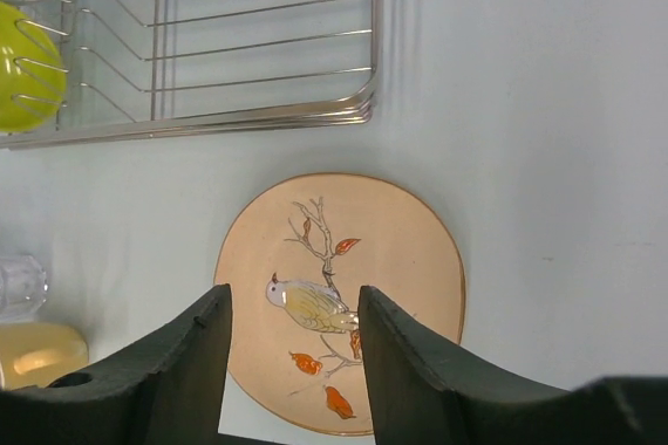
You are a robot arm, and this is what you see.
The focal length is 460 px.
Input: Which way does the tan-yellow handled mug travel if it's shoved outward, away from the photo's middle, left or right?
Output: Left.
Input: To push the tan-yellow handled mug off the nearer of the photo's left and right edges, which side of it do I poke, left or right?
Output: Right.
